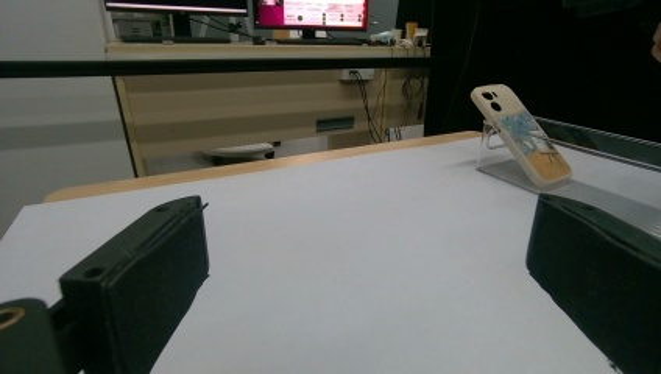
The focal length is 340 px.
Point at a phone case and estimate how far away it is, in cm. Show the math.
Location: (544, 165)
Endpoints: (486, 86), (557, 182)
Size in pixels = √((557 - 486)² + (182 - 86)²) = 119 px
True size ≈ 16.8 cm
Distance from the camera = focal length × true size / size in pixels = 340 × 16.8 / 119 = 48.0 cm
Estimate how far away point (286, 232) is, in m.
0.331
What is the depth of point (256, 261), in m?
0.289
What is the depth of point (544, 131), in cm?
48.1
